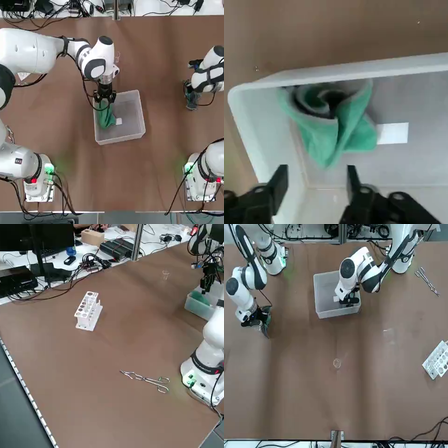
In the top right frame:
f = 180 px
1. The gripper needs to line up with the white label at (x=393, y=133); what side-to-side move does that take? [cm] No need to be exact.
Right 10 cm.
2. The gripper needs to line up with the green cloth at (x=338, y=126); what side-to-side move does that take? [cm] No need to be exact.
Right 2 cm.
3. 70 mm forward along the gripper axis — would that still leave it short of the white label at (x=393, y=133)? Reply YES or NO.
YES.
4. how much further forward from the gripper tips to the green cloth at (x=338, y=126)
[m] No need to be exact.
About 0.08 m.
